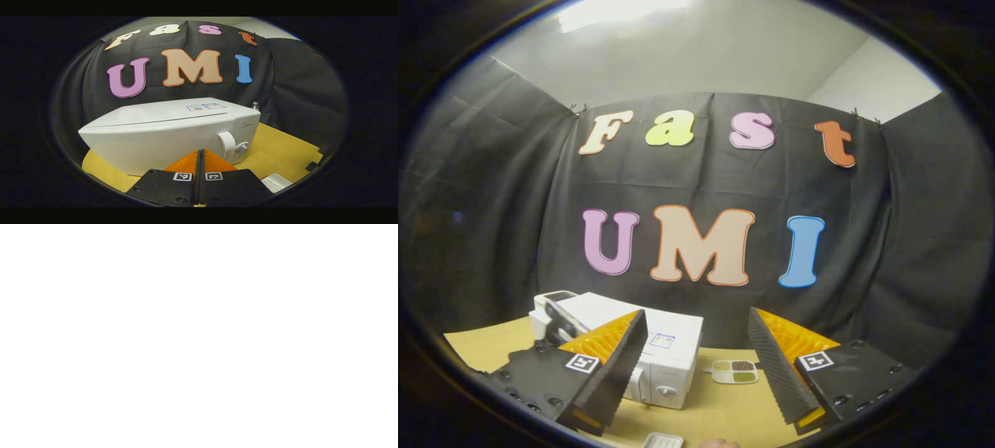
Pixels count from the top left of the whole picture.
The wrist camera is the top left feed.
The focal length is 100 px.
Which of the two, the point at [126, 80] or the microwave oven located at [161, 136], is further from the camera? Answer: The point at [126, 80]
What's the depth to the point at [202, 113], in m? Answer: 0.199 m
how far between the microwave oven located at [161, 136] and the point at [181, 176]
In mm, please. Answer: 87 mm
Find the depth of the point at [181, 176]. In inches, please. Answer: 2.6 in
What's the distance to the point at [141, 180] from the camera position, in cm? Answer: 5.3 cm
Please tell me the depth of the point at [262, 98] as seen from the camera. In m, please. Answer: 0.711 m
